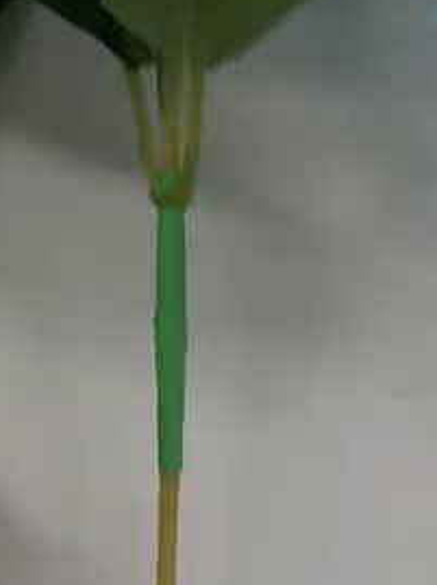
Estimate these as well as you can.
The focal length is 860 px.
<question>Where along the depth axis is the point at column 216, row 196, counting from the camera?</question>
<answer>169 millimetres</answer>
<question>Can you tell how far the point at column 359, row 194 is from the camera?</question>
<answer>168 millimetres</answer>
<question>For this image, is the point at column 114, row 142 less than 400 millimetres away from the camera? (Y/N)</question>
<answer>Y</answer>
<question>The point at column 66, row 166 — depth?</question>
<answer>169 millimetres</answer>
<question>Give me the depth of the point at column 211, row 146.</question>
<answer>168 millimetres</answer>
